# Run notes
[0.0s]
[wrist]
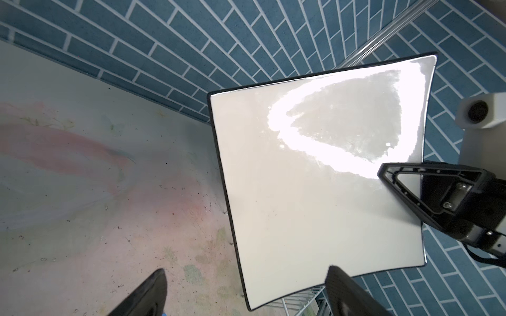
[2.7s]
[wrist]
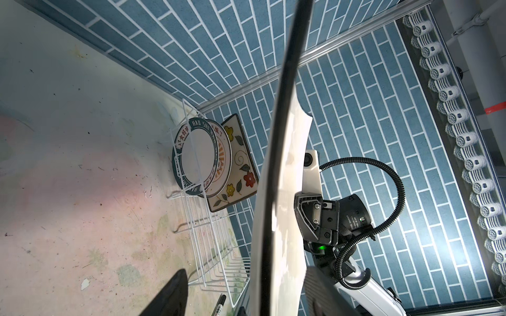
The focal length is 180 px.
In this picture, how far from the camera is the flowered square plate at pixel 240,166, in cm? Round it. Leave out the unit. 48
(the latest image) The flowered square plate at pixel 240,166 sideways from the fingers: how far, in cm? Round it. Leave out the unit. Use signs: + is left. 1
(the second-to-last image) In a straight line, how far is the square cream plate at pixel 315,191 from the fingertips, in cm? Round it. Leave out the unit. 11
